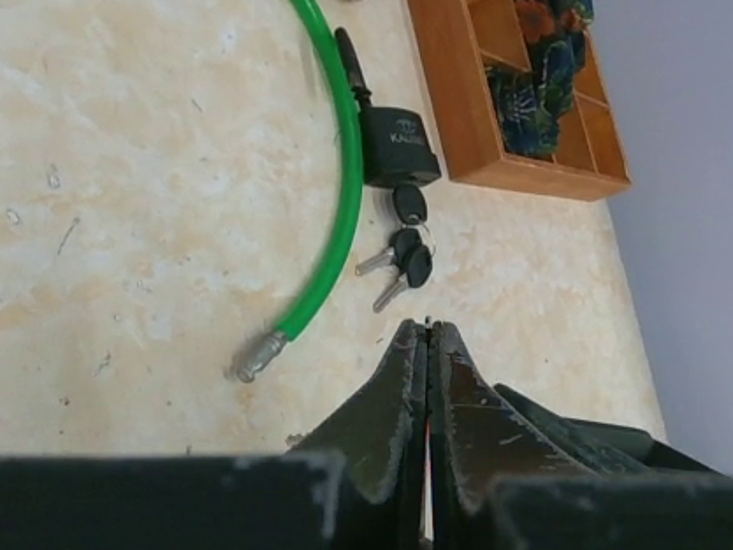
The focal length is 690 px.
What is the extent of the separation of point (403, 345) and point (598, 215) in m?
0.64

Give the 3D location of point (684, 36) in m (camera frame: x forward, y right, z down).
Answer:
(0.739, 0.361, -0.272)

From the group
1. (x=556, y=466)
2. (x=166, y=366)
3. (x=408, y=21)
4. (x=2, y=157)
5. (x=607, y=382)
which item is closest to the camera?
(x=556, y=466)

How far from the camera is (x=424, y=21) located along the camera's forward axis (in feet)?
1.75

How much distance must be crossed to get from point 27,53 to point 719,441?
29.06 inches

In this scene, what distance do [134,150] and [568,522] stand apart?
329 millimetres

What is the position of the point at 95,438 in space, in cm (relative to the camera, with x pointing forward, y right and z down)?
(28.6, -10.7, 6.5)

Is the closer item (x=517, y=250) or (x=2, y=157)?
(x=2, y=157)

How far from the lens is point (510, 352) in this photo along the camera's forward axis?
1.716 feet

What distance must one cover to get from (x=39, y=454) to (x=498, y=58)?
417mm

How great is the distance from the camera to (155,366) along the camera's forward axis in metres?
0.31

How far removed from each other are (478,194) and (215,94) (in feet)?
0.81

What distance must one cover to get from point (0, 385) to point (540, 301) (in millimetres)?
421

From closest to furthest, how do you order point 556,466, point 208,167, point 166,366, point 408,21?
1. point 556,466
2. point 166,366
3. point 208,167
4. point 408,21

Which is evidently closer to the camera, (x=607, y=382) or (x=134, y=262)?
(x=134, y=262)

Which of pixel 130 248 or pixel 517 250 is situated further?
pixel 517 250

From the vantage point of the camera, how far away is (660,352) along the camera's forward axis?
75.3 cm

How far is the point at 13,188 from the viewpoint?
11.30 inches

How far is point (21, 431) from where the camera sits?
267mm

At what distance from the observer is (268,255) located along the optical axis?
37.4 centimetres

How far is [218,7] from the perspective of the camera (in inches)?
15.51

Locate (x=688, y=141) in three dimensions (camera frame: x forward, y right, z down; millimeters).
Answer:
(737, 361, -150)

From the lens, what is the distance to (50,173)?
0.981 ft
